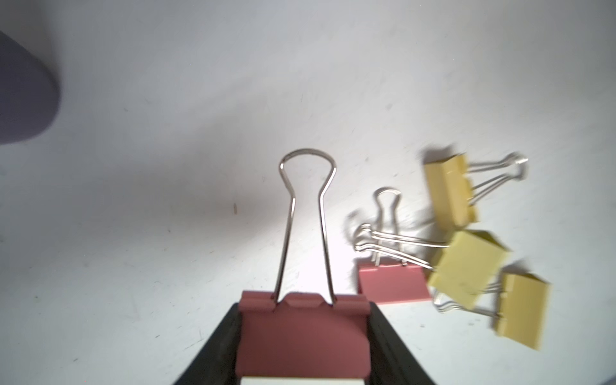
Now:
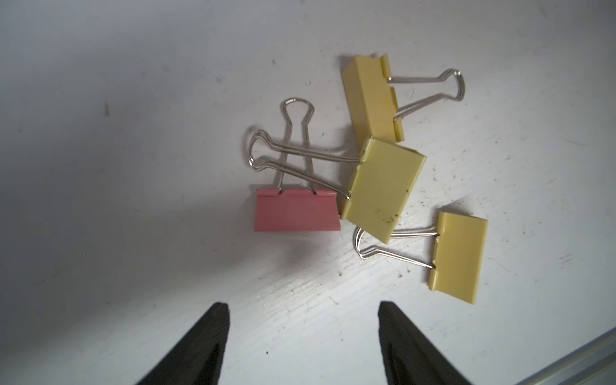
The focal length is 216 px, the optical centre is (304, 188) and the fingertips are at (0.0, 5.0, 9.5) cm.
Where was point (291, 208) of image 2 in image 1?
[387, 280]
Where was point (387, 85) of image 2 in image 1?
[462, 177]
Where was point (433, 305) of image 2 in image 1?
[499, 346]
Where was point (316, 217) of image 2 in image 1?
[406, 285]
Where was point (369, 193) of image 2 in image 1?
[455, 270]
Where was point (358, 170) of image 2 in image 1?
[445, 252]
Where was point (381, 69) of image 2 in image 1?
[459, 164]
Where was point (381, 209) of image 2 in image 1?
[465, 283]
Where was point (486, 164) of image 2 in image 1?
[542, 229]
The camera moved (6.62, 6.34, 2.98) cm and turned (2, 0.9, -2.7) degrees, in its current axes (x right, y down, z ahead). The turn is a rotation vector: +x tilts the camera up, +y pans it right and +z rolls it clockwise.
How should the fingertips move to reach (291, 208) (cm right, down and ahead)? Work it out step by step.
Same point in image 1: (387, 280)
Lens distortion: small
With the camera's turn undone = (387, 280) rotated by (-2, -0.9, 2.7) degrees = (380, 292)
Parallax in x = 380 - 291 = 89 px
Pixels from centre = 380 - 304 = 76 px
Depth = (focal length * move right - pixels from centre * move ahead) / parallax = (216 * 6.62 - 76 * 2.98) / 89 = (1429.92 - 226.48) / 89 = 1203.44 / 89 = 13.5 cm
Right of the camera = (x - centre x) * depth / focal length = (291 - 304) * 13.5 / 216 = -0.8 cm
Down from the camera = (y - centre y) * depth / focal length = (208 - 188) * 13.5 / 216 = 1.2 cm
From the fingertips = (right, down, depth) - fingertips = (-0.8, 1.2, 13.5) - (0.0, 5.0, 9.5) = (-0.8, -3.8, 4.0) cm
Is that point where the fingertips would close? no
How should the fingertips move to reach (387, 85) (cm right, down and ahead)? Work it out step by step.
Same point in image 1: (462, 177)
Lens distortion: small
With the camera's turn undone = (462, 177) rotated by (-2, -0.9, 2.7) degrees = (457, 192)
Parallax in y = 192 - 85 = 107 px
Pixels from centre = 192 - 188 = 4 px
Depth = (focal length * move down - pixels from centre * move ahead) / parallax = (216 * 6.34 - 4 * 2.98) / 107 = (1369.44 - 11.92) / 107 = 1357.52 / 107 = 12.7 cm
Right of the camera: about 4.9 cm
Down from the camera: about -5.6 cm
From the fingertips = (right, down, depth) - fingertips = (4.9, -5.6, 12.7) - (0.0, 5.0, 9.5) = (4.9, -10.6, 3.2) cm
Is that point where the fingertips would close? no
